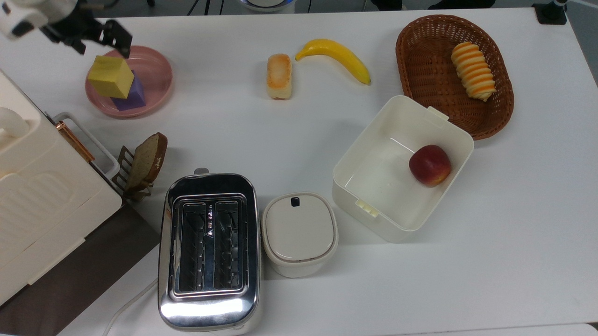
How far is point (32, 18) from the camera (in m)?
0.61
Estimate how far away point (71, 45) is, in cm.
77.9
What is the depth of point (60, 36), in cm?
68.7
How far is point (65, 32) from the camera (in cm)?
67.5
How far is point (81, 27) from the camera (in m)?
0.68
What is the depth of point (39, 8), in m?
0.60
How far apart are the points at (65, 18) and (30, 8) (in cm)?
5.6
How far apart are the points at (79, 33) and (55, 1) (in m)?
0.08
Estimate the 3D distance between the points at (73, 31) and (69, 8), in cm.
5.3
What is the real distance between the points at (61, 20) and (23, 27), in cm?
5.4
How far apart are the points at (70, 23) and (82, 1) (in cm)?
4.6
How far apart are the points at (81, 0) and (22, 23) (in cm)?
10.0
